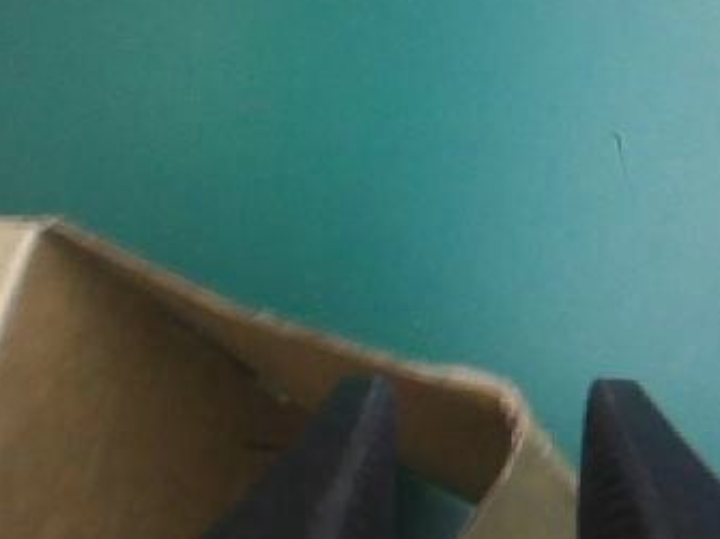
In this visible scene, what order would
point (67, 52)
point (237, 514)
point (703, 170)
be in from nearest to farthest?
point (237, 514), point (703, 170), point (67, 52)

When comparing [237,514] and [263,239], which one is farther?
[263,239]

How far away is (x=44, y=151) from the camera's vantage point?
0.445 m

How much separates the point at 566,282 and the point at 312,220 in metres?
0.098

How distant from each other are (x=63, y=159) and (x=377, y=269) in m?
0.145

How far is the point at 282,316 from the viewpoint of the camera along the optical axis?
39.1cm

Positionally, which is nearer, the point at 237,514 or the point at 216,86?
the point at 237,514

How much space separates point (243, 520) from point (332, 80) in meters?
0.328

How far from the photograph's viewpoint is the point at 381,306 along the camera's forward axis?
37.8cm

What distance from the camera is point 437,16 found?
15.57 inches

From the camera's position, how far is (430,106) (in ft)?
1.274

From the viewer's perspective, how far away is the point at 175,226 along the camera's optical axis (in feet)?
1.362

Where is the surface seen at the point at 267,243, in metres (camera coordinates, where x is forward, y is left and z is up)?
(0.400, 0.034, 0.010)

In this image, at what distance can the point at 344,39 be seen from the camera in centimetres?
40.8

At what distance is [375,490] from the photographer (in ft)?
0.349

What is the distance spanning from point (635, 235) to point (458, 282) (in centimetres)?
6.3

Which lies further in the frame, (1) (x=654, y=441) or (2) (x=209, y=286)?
(2) (x=209, y=286)

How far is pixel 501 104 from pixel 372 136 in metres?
0.050

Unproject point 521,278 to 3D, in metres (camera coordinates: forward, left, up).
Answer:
(0.362, -0.055, -0.003)

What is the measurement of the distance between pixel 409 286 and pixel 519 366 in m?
0.049

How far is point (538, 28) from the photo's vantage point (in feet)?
1.244

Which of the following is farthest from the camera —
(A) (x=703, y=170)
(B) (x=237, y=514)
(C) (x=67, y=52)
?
(C) (x=67, y=52)

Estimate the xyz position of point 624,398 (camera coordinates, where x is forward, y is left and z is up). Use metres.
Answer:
(0.112, -0.028, -0.014)
